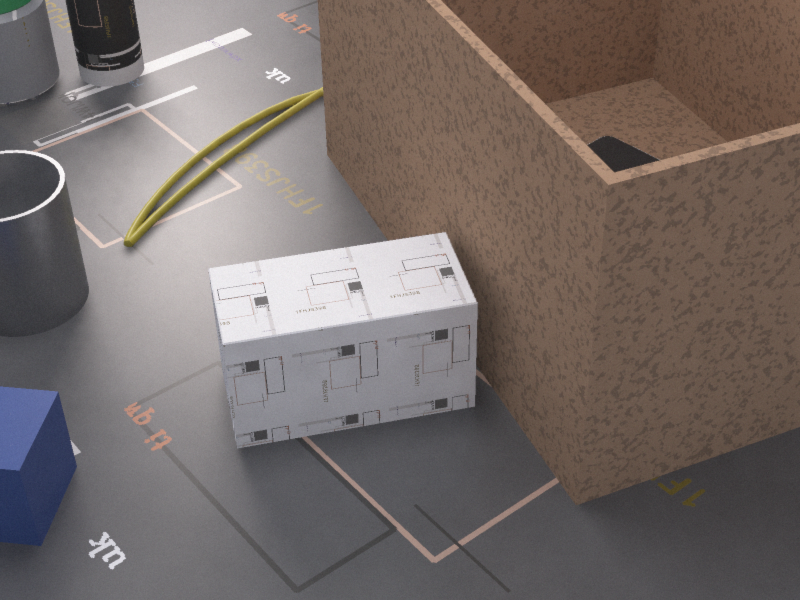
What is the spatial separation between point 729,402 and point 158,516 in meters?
0.33

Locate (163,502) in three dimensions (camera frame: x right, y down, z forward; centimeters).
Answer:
(-13.6, 11.6, 75.0)

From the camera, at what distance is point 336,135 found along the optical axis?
991 millimetres

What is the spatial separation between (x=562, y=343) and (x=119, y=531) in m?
0.27

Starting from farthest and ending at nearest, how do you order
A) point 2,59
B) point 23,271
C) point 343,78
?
point 2,59
point 343,78
point 23,271

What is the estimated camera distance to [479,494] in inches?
29.54

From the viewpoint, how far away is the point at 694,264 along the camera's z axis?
26.01 inches

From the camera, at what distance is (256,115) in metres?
1.06

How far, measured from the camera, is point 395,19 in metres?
0.81

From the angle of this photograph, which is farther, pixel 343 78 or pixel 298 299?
pixel 343 78

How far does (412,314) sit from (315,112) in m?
0.38

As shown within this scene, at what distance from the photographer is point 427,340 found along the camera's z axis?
762 millimetres

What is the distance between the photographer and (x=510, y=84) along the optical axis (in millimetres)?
675

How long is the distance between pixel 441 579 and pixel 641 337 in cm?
16.9

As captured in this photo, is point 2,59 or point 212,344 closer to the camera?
point 212,344

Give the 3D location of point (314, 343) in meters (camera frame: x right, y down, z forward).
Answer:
(-0.049, 0.025, 0.744)

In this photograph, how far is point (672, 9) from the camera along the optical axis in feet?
3.45

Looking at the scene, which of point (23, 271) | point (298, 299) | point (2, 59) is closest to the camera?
point (298, 299)

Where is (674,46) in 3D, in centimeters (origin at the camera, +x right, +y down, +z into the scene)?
(22.4, -20.6, 106.3)

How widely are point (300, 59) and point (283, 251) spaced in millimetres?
279

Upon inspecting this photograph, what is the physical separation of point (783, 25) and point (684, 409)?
340 millimetres

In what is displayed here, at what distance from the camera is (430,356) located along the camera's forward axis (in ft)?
2.53
